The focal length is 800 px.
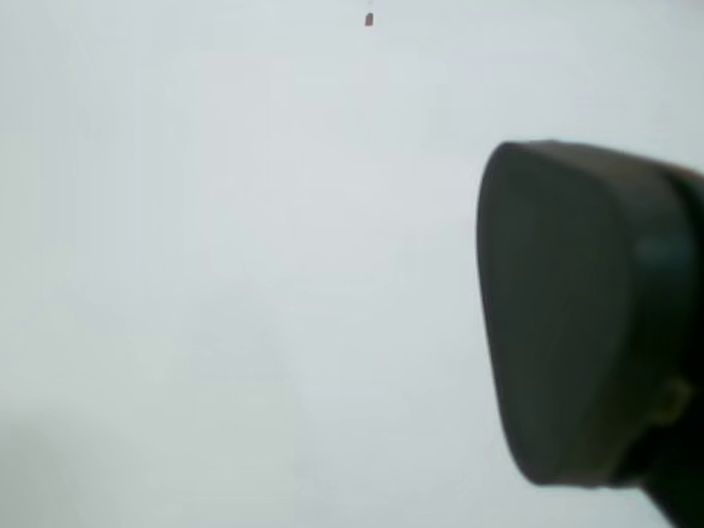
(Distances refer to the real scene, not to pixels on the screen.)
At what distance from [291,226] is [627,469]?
0.472 feet

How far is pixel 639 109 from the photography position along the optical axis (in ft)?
0.763

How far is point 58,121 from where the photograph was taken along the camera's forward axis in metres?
0.238

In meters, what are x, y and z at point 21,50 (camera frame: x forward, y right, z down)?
(0.252, -0.110, -0.071)

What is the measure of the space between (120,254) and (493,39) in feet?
0.414

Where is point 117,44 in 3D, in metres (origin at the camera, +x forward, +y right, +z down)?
(0.251, -0.076, -0.071)

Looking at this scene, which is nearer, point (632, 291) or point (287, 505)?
point (632, 291)

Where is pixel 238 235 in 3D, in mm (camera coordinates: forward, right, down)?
(219, -32, -8)

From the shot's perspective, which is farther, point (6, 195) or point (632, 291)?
point (6, 195)

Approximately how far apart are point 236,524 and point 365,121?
0.382ft

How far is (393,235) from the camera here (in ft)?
0.713

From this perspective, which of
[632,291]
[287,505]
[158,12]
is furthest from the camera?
[158,12]

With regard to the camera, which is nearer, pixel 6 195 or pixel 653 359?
pixel 653 359

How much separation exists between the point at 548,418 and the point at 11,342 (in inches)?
6.37

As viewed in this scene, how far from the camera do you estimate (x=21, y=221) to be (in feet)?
0.730

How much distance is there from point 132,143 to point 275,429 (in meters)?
0.097

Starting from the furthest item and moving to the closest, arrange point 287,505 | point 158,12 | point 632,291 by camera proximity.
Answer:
point 158,12 → point 287,505 → point 632,291

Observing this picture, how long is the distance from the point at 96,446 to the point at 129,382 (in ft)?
0.058

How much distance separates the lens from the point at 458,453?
19.2 cm

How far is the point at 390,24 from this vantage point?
0.250 m

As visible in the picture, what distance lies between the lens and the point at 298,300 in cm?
21.0

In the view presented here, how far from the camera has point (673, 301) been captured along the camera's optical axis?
0.247ft

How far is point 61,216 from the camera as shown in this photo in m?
0.223
